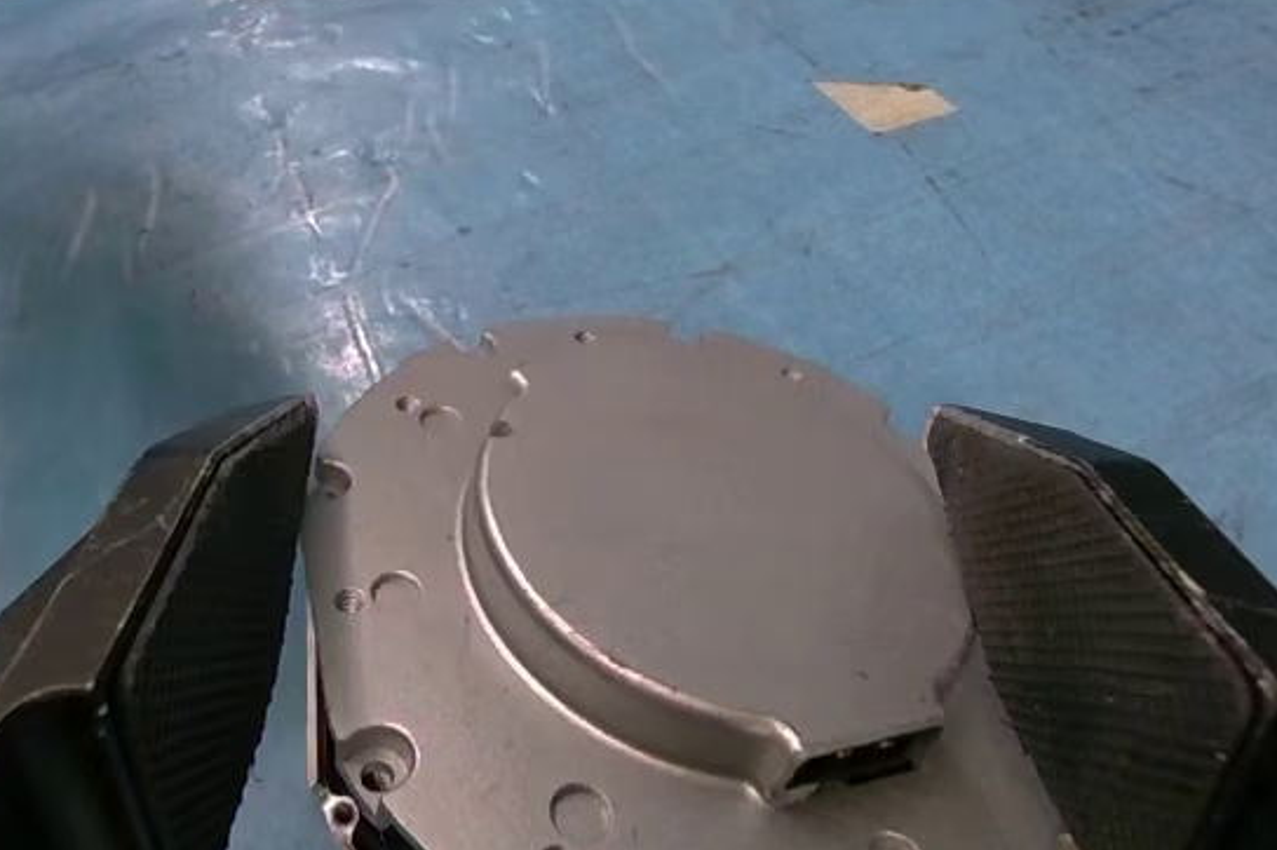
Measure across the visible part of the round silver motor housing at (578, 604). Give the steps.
Real size ~ 6.2 cm
Edges: (313, 604), (963, 604)
Size in pixels = 963 - 313 = 650 px
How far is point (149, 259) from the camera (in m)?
0.246
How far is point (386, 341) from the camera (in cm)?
21.2
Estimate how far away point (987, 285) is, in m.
0.201
